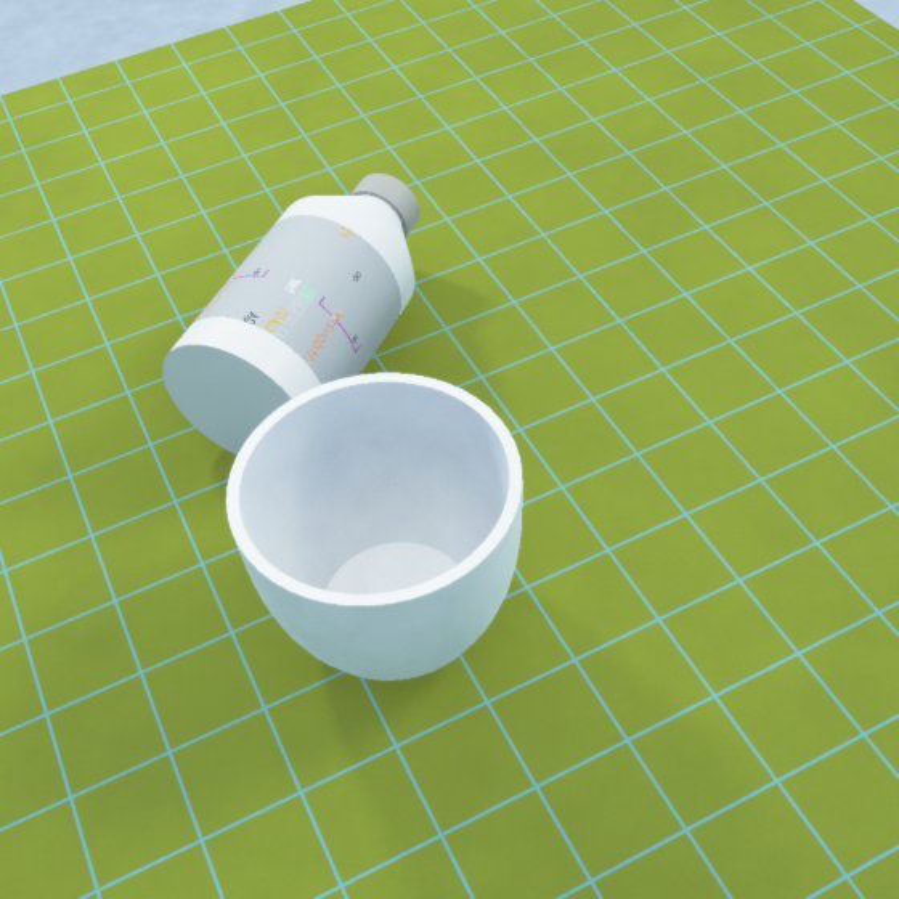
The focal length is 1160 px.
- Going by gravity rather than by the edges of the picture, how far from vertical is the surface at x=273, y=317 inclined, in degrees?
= 72
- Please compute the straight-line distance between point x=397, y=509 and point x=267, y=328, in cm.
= 8
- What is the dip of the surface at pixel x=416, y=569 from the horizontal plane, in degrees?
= 0
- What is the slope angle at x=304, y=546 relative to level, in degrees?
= 68
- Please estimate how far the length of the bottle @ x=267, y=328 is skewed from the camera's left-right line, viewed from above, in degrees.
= 66
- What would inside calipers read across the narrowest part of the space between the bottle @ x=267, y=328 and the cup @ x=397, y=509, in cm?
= 2
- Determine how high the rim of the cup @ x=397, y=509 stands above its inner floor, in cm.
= 7
